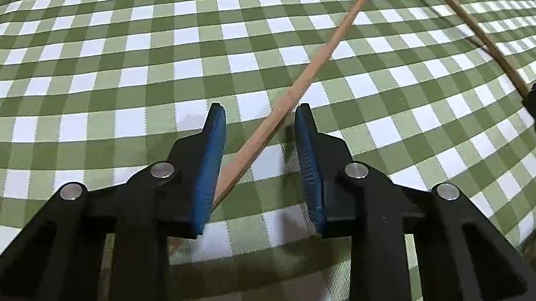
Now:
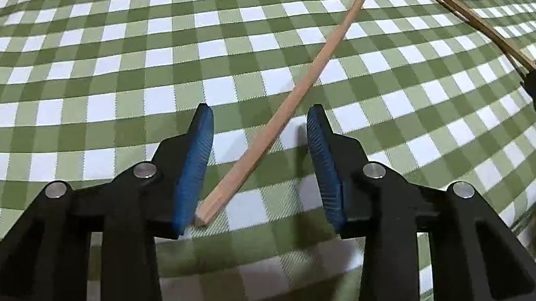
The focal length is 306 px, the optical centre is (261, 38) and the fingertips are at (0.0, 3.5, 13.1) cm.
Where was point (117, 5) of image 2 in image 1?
[99, 18]
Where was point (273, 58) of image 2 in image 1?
[250, 81]
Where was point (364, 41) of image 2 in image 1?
[352, 62]
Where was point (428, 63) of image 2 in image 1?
[420, 85]
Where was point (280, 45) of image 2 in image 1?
[259, 66]
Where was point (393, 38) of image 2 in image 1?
[384, 57]
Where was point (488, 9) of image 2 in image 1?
[489, 23]
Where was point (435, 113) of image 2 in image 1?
[424, 141]
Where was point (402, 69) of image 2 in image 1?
[391, 93]
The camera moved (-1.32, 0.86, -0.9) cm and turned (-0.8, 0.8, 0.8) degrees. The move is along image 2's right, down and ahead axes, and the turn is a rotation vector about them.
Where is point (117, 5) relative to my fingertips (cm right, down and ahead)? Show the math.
Same point in image 1: (99, 18)
Lens distortion: too large to triangulate
Estimated depth ≈ 18.8 cm
Right of the camera ≈ -9.6 cm
Down from the camera ≈ -2.2 cm
From the fingertips = (right, down, depth) − fingertips = (-9.6, -2.2, 18.8) − (0.0, 3.5, 13.1) = (-9.6, -5.7, 5.7) cm
Would closing now pinch that exact spot? no
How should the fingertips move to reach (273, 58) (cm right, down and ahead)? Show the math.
Same point in image 1: (250, 81)
Lens distortion: small
With the camera's turn undone = (250, 81) rotated by (0.8, -0.8, -0.8) degrees = (246, 77)
Shift in x = 246 − 273 = -27 px
Pixels from centre = 246 − 261 = -15 px
Depth = (focal length × move right − pixels from centre × move ahead) ÷ shift = (306 × (-1.32) − (-15) × (-0.9)) ÷ (-27) = (-403.92 − 13.5) ÷ (-27) = -417.42 ÷ (-27) = 15.5 cm
Right of the camera = (x − centre x) × depth ÷ focal length = (273 − 261) × 15.5 ÷ 306 = 0.6 cm
Down from the camera = (y − centre y) × depth ÷ focal length = (58 − 38) × 15.5 ÷ 306 = 1.0 cm
From the fingertips = (right, down, depth) − fingertips = (0.6, 1.0, 15.5) − (0.0, 3.5, 13.1) = (0.6, -2.5, 2.4) cm
Would closing now pinch that exact spot? no
